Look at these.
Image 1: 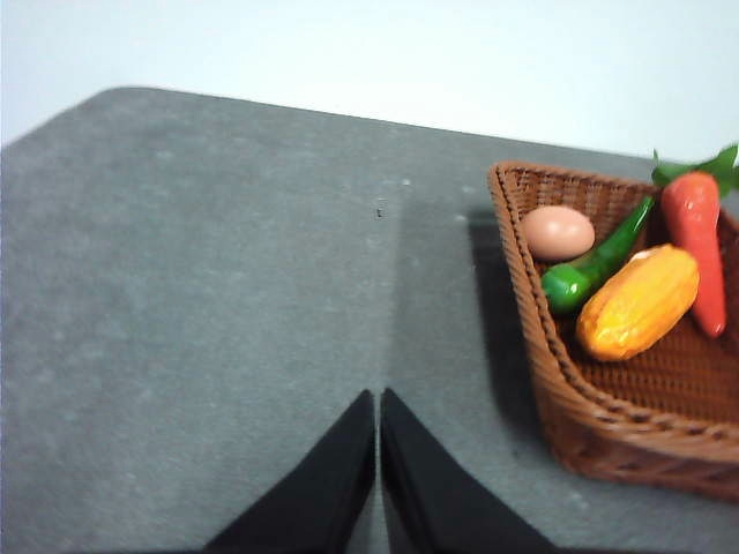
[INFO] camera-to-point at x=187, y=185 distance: 47 centimetres
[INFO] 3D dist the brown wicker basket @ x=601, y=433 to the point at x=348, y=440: 15 centimetres
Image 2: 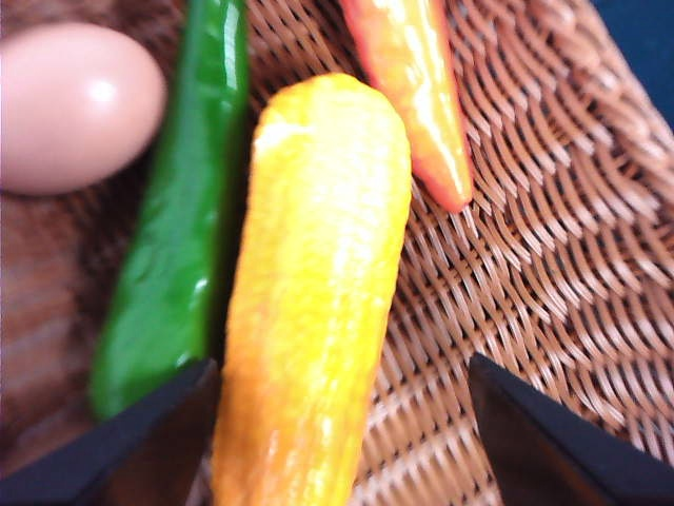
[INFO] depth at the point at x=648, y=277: 14 centimetres
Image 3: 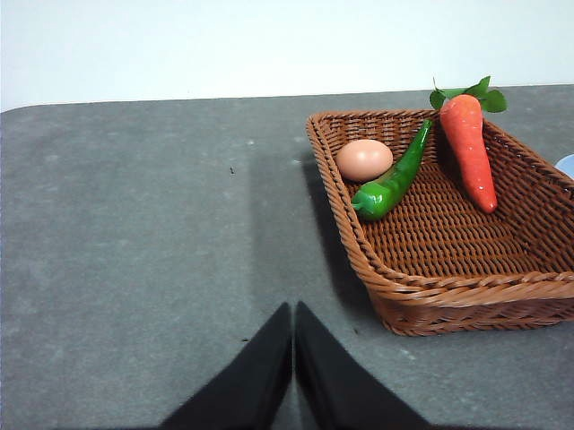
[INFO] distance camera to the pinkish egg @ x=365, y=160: 40 centimetres
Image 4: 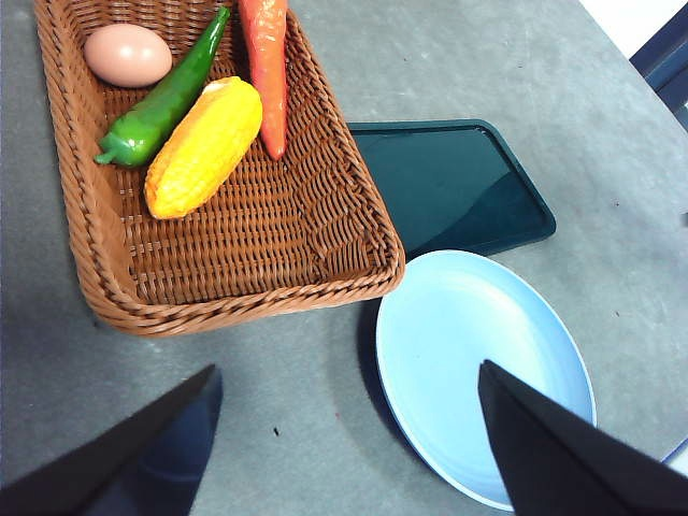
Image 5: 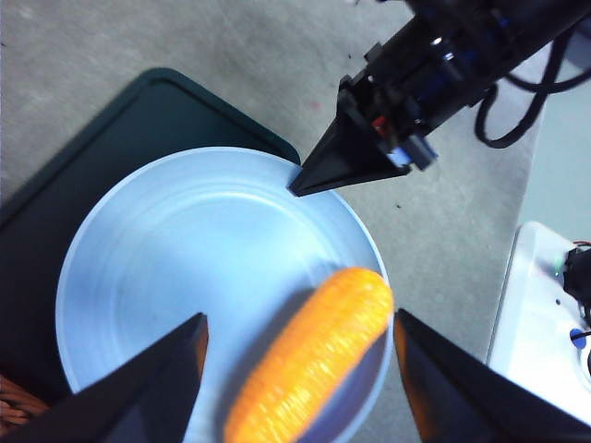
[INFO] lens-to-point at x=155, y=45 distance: 40 centimetres
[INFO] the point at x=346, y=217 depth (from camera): 30 centimetres
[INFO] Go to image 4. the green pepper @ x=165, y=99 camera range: 35 centimetres
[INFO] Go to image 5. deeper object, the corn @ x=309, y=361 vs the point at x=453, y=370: the corn @ x=309, y=361
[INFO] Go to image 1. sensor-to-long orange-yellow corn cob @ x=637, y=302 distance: 31 centimetres
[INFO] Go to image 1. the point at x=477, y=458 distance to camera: 27 centimetres
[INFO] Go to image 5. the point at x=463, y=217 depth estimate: 44 centimetres
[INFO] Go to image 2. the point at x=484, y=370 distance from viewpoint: 11 centimetres
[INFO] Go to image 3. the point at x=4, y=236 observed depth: 36 centimetres
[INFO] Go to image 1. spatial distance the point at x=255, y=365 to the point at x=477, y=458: 13 centimetres
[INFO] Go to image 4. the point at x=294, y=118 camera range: 41 centimetres
